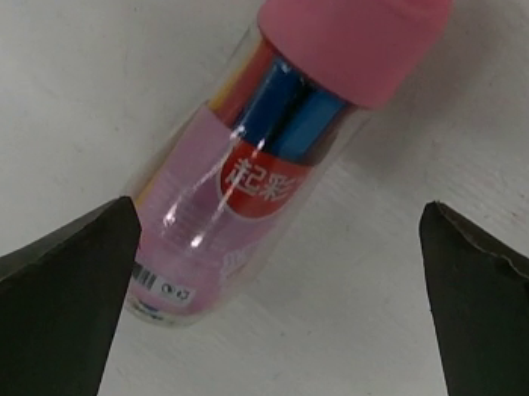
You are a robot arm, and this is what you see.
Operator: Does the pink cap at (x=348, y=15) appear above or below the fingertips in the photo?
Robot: Above.
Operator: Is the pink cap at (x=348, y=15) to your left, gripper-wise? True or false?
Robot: false
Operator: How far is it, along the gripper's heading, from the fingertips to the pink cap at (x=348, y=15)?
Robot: Roughly 3.2 cm.
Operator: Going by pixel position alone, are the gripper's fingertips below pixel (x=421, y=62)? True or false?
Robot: True.
